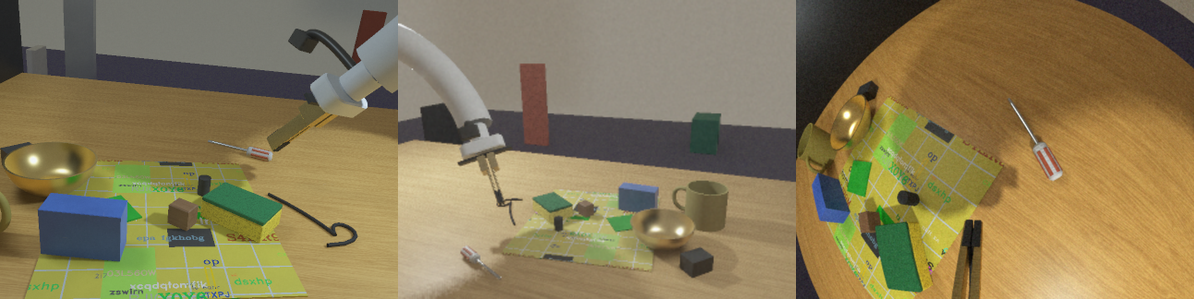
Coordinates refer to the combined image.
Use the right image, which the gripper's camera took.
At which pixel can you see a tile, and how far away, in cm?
(859, 177), 26.4 cm

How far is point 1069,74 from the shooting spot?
259 mm

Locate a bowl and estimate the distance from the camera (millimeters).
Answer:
[850, 123], 312 millimeters

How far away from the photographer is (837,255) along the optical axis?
8.69 inches

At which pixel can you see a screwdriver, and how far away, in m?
(1041, 151), 0.205 m

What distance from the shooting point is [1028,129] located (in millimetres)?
225

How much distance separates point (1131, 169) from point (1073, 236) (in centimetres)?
11.9

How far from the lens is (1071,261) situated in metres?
0.170

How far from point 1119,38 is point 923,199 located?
0.494 meters

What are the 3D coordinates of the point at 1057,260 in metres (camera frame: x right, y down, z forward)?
(0.074, 0.131, 0.174)

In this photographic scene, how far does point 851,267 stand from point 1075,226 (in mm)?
394

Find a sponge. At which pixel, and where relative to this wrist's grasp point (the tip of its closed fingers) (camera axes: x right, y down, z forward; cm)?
(903, 256), offset (-9.6, 6.5, 3.5)

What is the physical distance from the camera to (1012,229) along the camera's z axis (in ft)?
0.648

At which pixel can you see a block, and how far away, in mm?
(868, 221), 203 mm

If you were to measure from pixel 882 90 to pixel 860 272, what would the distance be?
38.7cm

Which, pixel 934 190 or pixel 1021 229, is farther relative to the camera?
pixel 934 190

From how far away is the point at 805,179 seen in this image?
32.1cm

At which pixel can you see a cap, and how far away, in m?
(908, 198), 0.205 m

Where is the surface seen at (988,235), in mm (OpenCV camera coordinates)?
(-8, 105, 200)

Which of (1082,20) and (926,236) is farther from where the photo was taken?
(1082,20)

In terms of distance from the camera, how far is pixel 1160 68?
23.2cm

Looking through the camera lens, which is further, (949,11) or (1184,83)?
(949,11)

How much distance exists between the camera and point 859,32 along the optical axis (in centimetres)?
36.6
